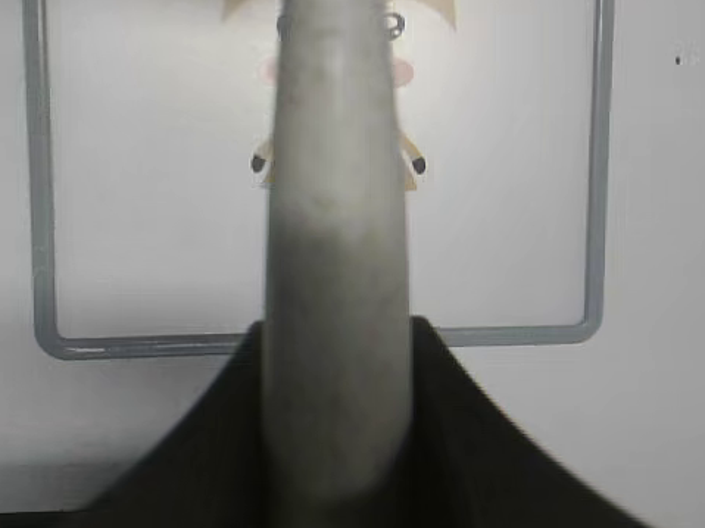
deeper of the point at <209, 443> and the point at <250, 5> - the point at <250, 5>
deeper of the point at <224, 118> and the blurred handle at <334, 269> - the point at <224, 118>
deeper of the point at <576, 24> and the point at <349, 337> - the point at <576, 24>
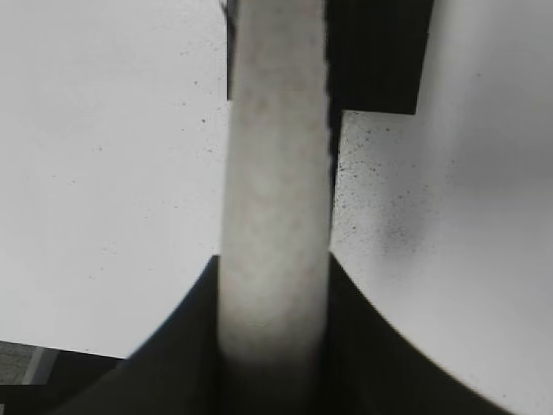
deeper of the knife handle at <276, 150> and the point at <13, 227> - the point at <13, 227>
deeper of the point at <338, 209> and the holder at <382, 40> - the point at <338, 209>
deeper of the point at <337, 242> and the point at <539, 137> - the point at <337, 242>
